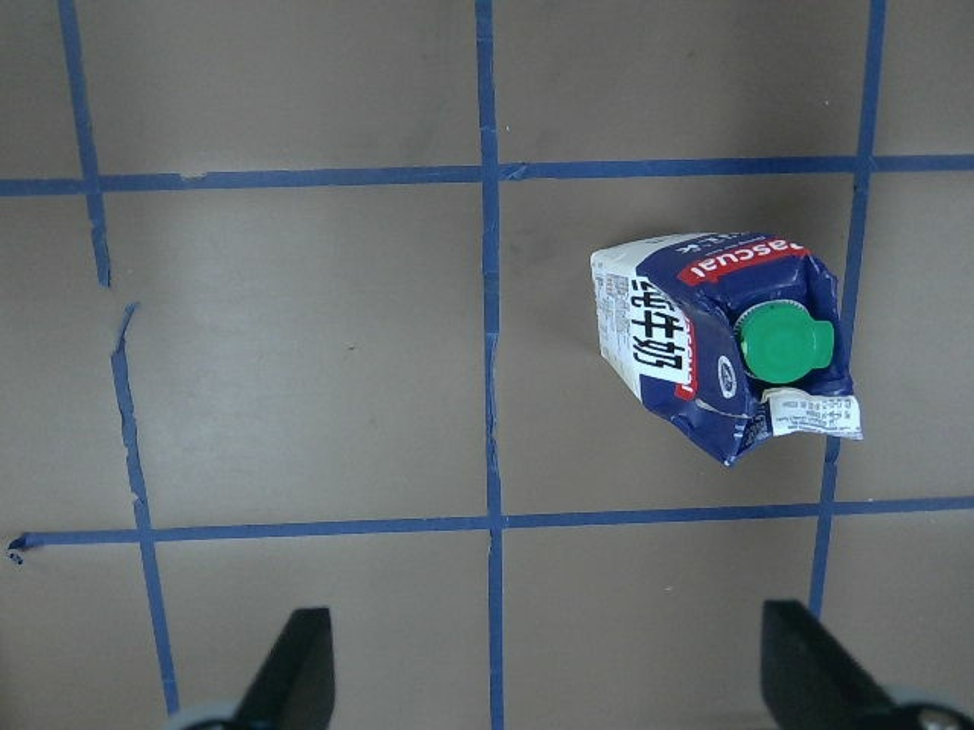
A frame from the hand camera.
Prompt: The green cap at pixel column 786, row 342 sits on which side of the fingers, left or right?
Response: Right

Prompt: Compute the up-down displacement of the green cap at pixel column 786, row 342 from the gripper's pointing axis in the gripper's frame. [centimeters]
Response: Up 5.3cm

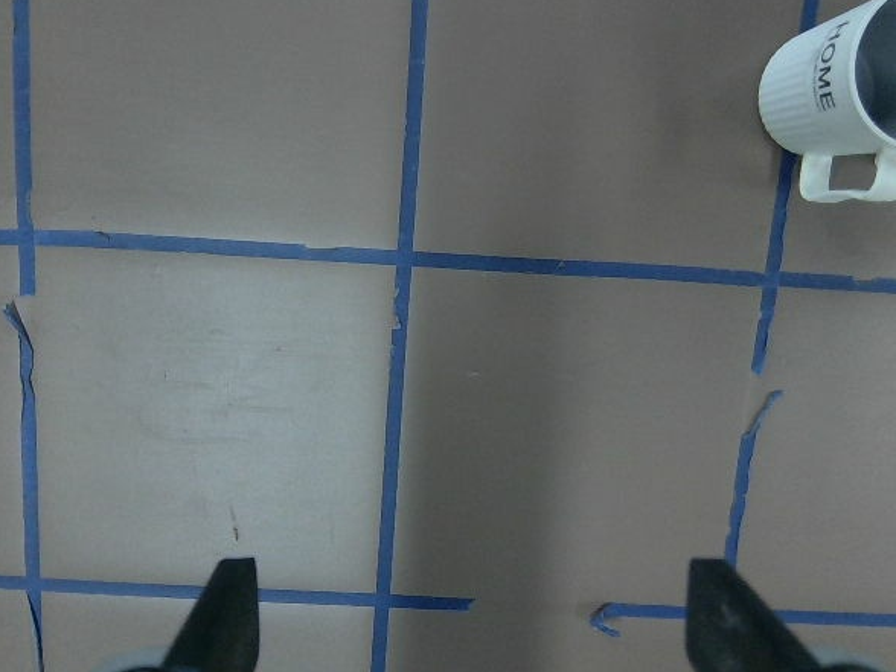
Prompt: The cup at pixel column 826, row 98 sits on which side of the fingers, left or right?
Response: Right

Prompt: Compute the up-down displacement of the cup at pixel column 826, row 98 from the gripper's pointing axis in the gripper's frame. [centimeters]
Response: Up 15.1cm

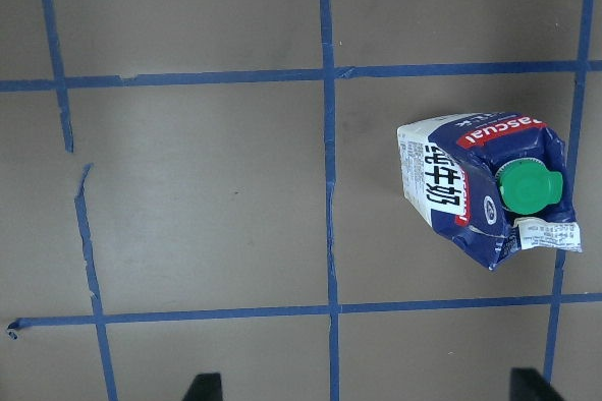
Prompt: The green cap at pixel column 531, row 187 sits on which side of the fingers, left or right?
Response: Right

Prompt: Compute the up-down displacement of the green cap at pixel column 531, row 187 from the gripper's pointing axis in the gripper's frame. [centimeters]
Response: Up 5.8cm

